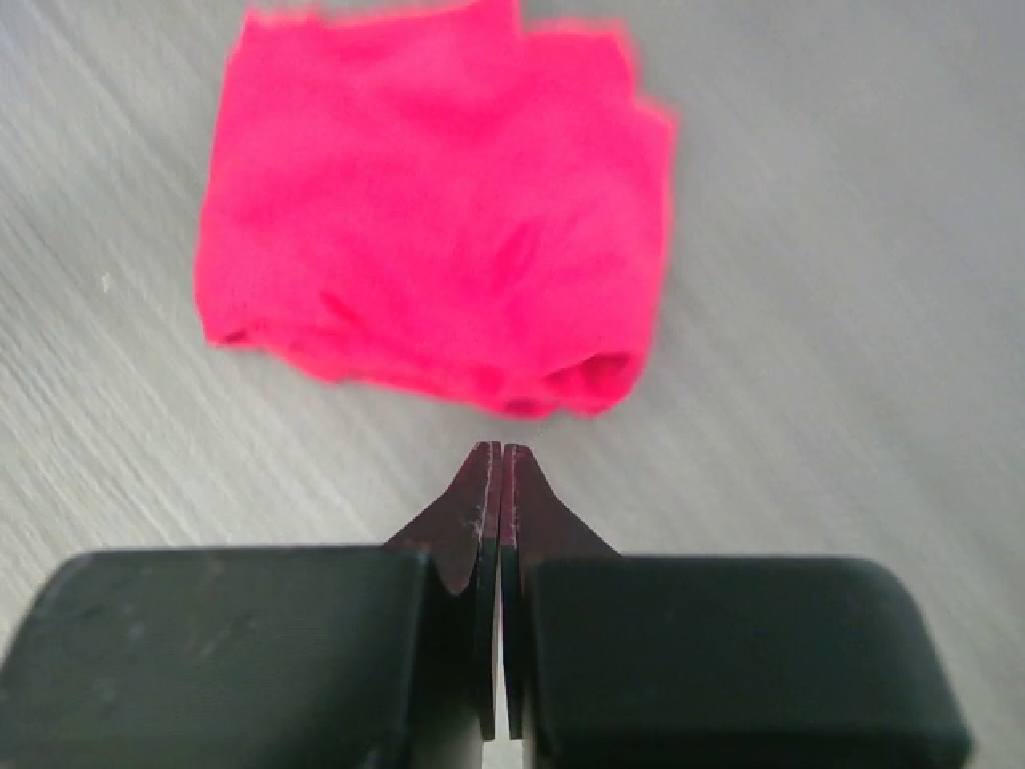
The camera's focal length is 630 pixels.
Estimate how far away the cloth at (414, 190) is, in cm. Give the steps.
Actual size: about 20.6 cm
Endpoints: (212, 154), (666, 235)
Apparent size = sqrt((666 - 212)^2 + (235 - 154)^2) = 461 px
Depth = focal length * actual size / apparent size = 630 * 20.6 / 461 = 28.2 cm
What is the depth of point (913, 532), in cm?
31.9
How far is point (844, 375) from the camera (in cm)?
32.4
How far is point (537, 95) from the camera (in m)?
0.289
